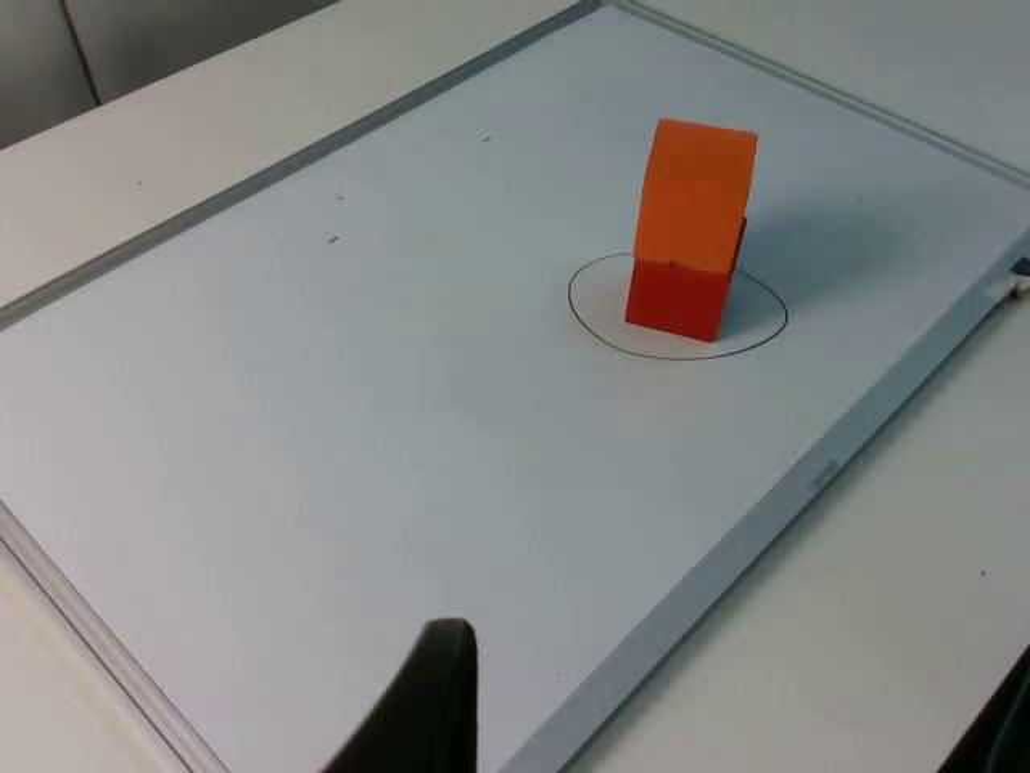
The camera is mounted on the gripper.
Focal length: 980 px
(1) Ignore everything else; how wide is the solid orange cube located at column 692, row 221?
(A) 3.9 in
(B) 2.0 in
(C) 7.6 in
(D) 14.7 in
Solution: (B)
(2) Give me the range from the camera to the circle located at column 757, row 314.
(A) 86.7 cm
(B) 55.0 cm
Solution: (B)
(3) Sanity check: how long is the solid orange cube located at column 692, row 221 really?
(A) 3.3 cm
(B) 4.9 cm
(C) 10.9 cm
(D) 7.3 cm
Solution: (C)
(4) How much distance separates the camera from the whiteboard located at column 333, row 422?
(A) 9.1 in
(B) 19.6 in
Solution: (B)
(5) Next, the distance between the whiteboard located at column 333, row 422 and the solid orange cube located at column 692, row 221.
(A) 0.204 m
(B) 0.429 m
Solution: (A)
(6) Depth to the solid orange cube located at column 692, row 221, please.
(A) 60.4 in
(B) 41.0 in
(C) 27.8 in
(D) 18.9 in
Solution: (D)
